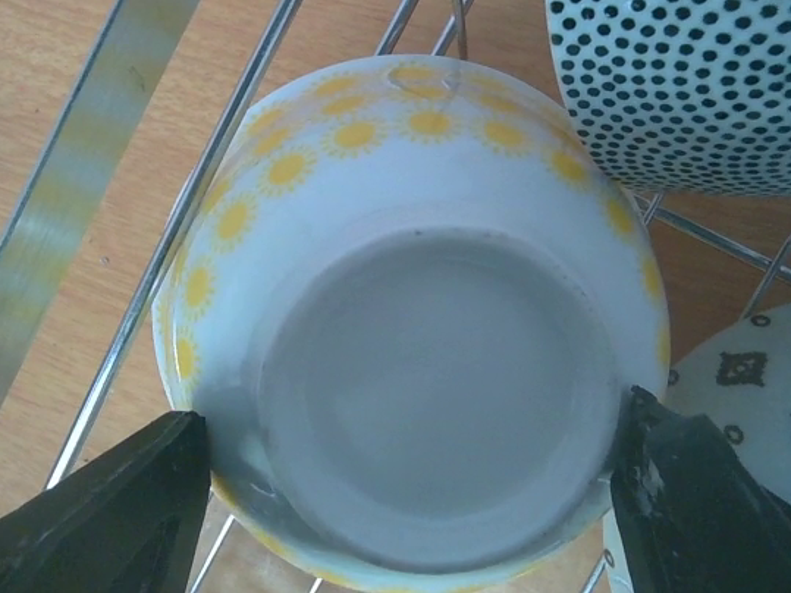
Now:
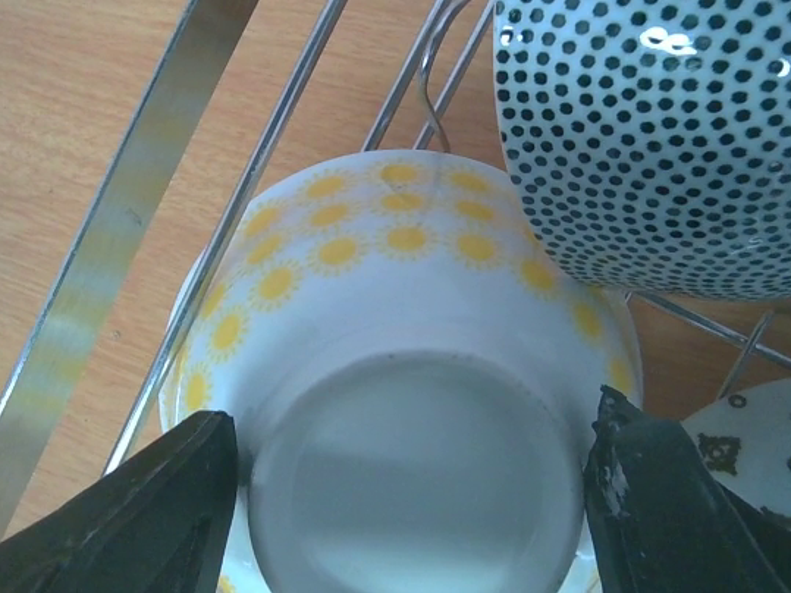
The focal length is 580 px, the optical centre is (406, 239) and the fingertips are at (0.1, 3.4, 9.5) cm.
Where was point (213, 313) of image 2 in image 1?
[216, 205]
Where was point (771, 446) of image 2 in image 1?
out of view
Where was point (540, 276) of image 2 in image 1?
[571, 167]
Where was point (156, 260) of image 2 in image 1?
[148, 183]
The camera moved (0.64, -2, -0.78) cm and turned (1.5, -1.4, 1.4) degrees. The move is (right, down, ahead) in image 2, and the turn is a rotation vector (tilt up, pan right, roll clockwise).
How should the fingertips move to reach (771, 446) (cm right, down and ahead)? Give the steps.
Same point in image 1: out of view, so can't triangulate
Estimated depth ≈ 12.7 cm
Right of the camera = (x - centre x) · depth / focal length = (771 - 406) · 12.7 / 580 = 8.0 cm
Down from the camera = (y - centre y) · depth / focal length = (446 - 239) · 12.7 / 580 = 4.5 cm
From the fingertips = (right, down, depth) - fingertips = (8.0, 4.5, 12.7) - (0.1, 3.4, 9.5) = (7.9, 1.1, 3.2) cm
If I closed now, would that point be between the fingertips? no
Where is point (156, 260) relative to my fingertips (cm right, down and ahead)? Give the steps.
Same point in image 1: (148, 183)
Lens distortion: small
Corrected for the turn = (148, 183) rotated by (-1.5, 1.4, -1.4) degrees = (164, 205)
Shift in y = 205 - 260 = -55 px
Pixels from centre = 205 - 239 = -34 px
Depth = (focal length · move down - pixels from centre · move ahead) / shift = (580 · (-2) - (-34) · (-0.78)) / (-55) = (-1160 - 26.52) / (-55) = -1186.52 / (-55) = 21.6 cm
Right of the camera = (x - centre x) · depth / focal length = (156 - 406) · 21.6 / 580 = -9.3 cm
Down from the camera = (y - centre y) · depth / focal length = (260 - 239) · 21.6 / 580 = 0.8 cm
From the fingertips = (right, down, depth) - fingertips = (-9.3, 0.8, 21.6) - (0.1, 3.4, 9.5) = (-9.4, -2.6, 12.1) cm
If I closed now, would that point be between the fingertips? no
